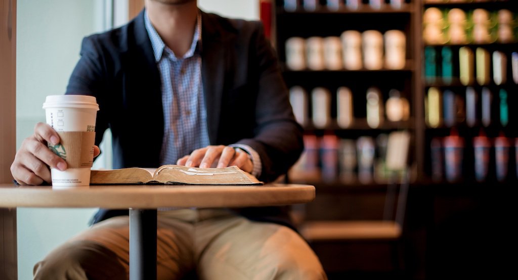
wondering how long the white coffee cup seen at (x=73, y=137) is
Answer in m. 0.15 metres, roughly.
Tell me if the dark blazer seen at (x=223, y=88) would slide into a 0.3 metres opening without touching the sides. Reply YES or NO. NO.
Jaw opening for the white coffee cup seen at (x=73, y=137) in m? I'd estimate 0.08 metres.
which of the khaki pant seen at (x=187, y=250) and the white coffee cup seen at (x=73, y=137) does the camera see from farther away Farther: the khaki pant
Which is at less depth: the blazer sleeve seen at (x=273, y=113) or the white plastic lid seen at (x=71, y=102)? The white plastic lid, I think.
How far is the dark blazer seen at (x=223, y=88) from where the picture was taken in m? 1.79 metres from the camera.
